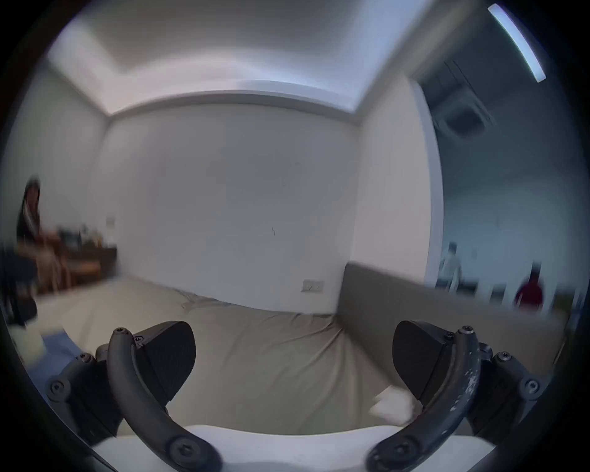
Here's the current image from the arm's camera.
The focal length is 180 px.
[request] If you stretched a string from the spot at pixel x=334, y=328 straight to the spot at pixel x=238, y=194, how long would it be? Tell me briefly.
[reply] Roughly 1.29 meters.
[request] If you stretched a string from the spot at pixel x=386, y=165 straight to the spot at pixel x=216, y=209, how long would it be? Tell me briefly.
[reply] Roughly 1.36 meters.
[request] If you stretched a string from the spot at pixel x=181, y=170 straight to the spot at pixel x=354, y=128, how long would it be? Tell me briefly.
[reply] Roughly 1.71 meters.
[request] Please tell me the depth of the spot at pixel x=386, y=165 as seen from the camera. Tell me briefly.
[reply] About 1.09 meters from the camera.
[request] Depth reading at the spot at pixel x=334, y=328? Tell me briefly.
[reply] About 1.17 meters from the camera.
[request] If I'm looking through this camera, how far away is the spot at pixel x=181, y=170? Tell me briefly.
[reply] It's 1.31 meters away.
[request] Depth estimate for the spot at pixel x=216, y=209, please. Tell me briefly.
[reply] 1.34 meters, roughly.
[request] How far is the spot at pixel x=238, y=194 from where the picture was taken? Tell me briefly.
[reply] About 1.36 meters from the camera.
